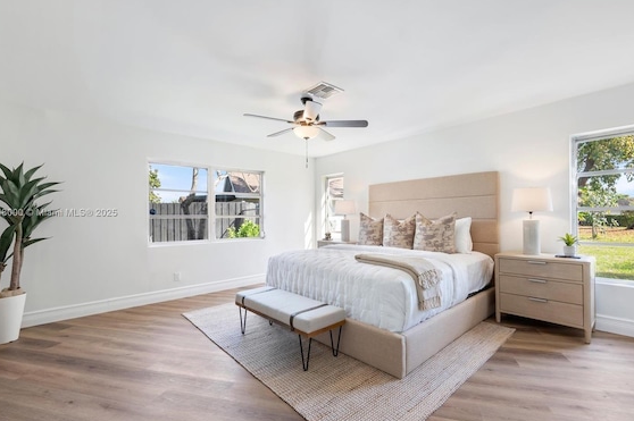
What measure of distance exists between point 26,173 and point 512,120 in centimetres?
540

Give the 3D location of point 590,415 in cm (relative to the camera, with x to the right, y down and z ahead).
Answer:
(161, 121, 160)

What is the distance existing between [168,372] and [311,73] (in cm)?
271

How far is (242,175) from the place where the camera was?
5.38 metres

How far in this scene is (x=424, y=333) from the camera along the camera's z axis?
2.24 meters

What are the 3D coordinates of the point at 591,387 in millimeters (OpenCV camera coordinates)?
(1881, 1214, 1869)

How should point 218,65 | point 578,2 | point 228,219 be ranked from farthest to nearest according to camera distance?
point 228,219 → point 218,65 → point 578,2

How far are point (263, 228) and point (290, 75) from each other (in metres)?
3.32

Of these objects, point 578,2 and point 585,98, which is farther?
point 585,98

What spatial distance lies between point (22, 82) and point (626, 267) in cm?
620

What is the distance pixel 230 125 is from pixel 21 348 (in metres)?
3.17

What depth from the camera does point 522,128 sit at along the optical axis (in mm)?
3387

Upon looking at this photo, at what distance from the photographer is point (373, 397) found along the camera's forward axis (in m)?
1.87

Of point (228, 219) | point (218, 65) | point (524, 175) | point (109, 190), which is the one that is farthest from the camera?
point (228, 219)

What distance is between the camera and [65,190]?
367 centimetres

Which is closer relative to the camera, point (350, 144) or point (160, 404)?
point (160, 404)

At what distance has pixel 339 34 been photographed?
2046 millimetres

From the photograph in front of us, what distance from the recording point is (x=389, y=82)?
2768 mm

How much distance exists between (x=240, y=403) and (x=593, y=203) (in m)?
3.90

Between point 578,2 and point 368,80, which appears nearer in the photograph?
point 578,2

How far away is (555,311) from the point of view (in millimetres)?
2659

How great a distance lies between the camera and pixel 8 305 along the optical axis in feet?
9.87

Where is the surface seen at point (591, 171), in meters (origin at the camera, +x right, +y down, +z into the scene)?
(3.01, -0.42, 3.01)
